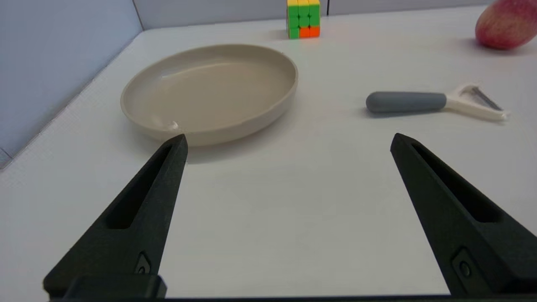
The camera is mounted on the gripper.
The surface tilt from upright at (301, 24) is 1°.
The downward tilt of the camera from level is 42°.
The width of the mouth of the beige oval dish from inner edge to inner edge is 8.0 in.
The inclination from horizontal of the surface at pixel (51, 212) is 0°.
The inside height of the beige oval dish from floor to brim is 1.1 in.
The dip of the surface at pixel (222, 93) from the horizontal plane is 2°.
